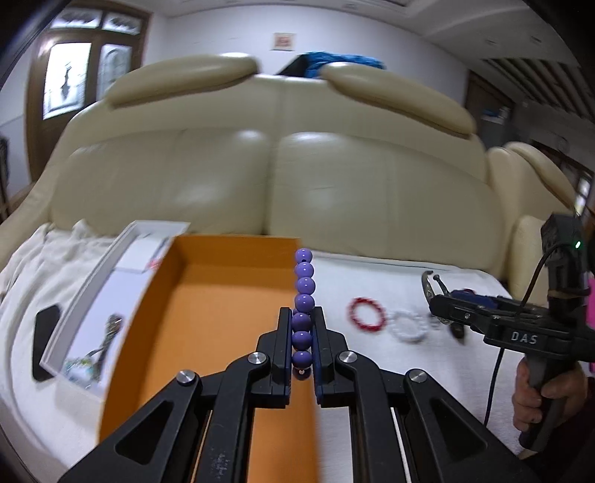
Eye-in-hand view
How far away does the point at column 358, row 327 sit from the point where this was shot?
30 centimeters
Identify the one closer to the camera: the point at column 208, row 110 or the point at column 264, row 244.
the point at column 264, row 244
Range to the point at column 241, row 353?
24 centimeters
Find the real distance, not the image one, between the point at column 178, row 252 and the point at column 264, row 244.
14 centimeters
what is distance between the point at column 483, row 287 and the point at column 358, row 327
37 centimeters
